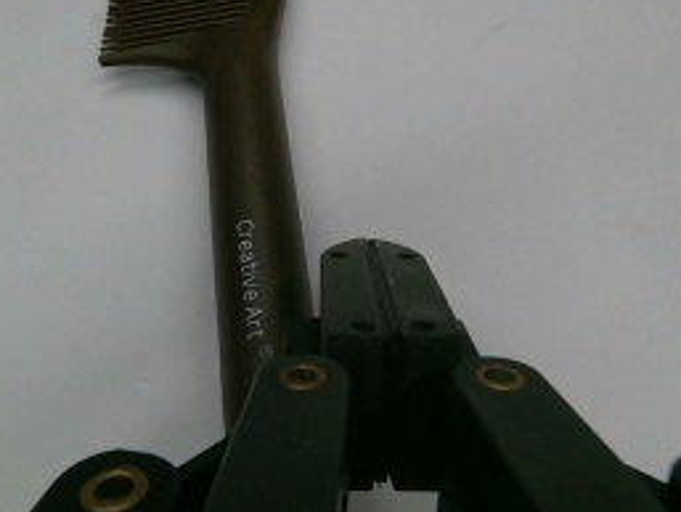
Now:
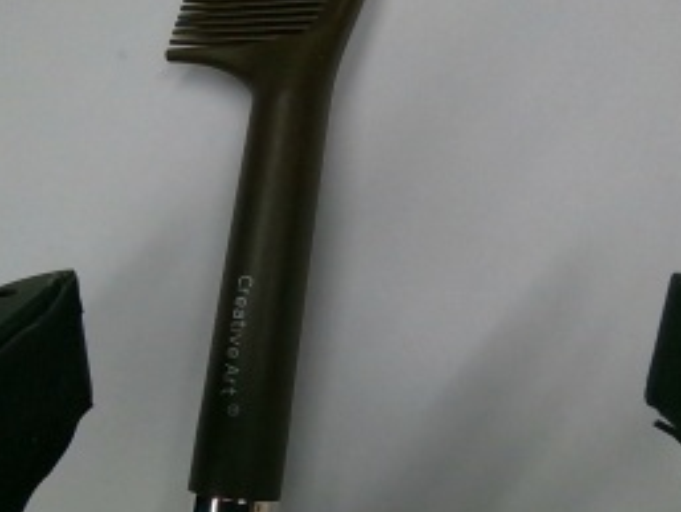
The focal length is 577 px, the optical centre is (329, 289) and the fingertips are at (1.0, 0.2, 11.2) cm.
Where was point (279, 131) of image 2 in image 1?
[243, 91]
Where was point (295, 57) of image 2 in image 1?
[241, 32]
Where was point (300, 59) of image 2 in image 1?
[247, 34]
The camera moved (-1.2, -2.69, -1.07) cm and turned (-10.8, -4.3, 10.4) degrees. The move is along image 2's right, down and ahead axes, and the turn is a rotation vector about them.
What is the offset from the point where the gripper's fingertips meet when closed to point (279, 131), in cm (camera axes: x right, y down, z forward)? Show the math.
Match in image 1: (243, 91)
Lens distortion: small
Corrected for the turn = (243, 91) rotated by (10.8, 4.3, -10.4) degrees = (234, -20)
Shift in y = -20 - 131 = -151 px
Pixels from centre = -20 - 289 = -309 px
Depth = (focal length * move down - pixels from centre * move ahead) / shift = (577 * (-2.69) - (-309) * (-1.07)) / (-151) = (-1552.13 - 330.63) / (-151) = -1882.76 / (-151) = 12.5 cm
Right of the camera = (x - centre x) * depth / focal length = (279 - 329) * 12.5 / 577 = -1.1 cm
Down from the camera = (y - centre y) * depth / focal length = (131 - 289) * 12.5 / 577 = -3.4 cm
From the fingertips = (right, down, depth) - fingertips = (-1.1, -3.4, 12.5) - (1.0, 0.2, 11.2) = (-2.1, -3.6, 1.3) cm
Between the fingers? no
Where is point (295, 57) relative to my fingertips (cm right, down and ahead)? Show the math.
Match in image 1: (241, 32)
Lens distortion: small
Corrected for the turn = (241, 32) rotated by (10.8, 4.3, -10.4) degrees = (218, -88)
Shift in y = -88 - 57 = -145 px
Pixels from centre = -88 - 289 = -377 px
Depth = (focal length * move down - pixels from centre * move ahead) / shift = (577 * (-2.69) - (-377) * (-1.07)) / (-145) = (-1552.13 - 403.39) / (-145) = -1955.52 / (-145) = 13.5 cm
Right of the camera = (x - centre x) * depth / focal length = (295 - 329) * 13.5 / 577 = -0.8 cm
Down from the camera = (y - centre y) * depth / focal length = (57 - 289) * 13.5 / 577 = -5.4 cm
From the fingertips = (right, down, depth) - fingertips = (-0.8, -5.4, 13.5) - (1.0, 0.2, 11.2) = (-1.8, -5.6, 2.3) cm
Between the fingers? no
